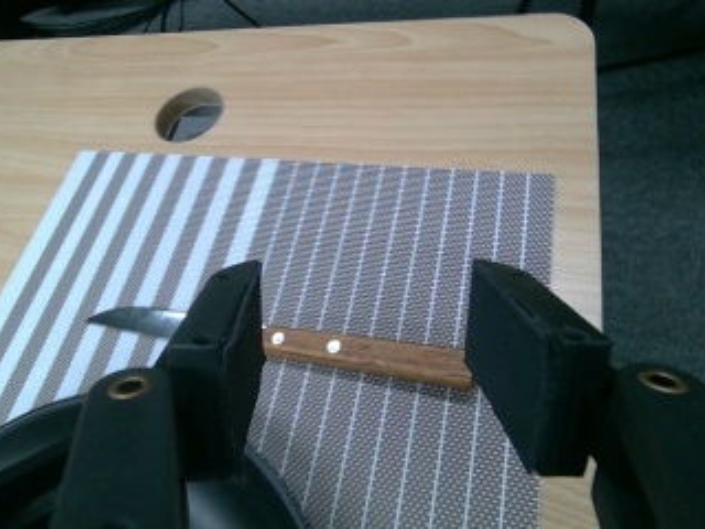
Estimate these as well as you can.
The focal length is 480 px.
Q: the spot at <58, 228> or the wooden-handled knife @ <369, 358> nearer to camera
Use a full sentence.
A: Of the wooden-handled knife @ <369, 358> and the spot at <58, 228>, the one nearer the lens is the wooden-handled knife @ <369, 358>.
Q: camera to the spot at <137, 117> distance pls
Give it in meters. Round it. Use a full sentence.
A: The spot at <137, 117> appears at a camera distance of 0.33 m.
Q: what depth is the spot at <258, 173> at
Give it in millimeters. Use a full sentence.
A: The spot at <258, 173> appears at a camera distance of 283 mm.
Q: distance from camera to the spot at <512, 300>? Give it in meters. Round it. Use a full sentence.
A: The depth of the spot at <512, 300> is 0.08 m.
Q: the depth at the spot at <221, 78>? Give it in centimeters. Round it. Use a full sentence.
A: The spot at <221, 78> lies at roughly 33 cm from the camera.
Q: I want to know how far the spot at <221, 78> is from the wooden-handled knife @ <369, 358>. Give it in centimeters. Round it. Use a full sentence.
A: Between the spot at <221, 78> and the wooden-handled knife @ <369, 358>, the distance is 23 cm.
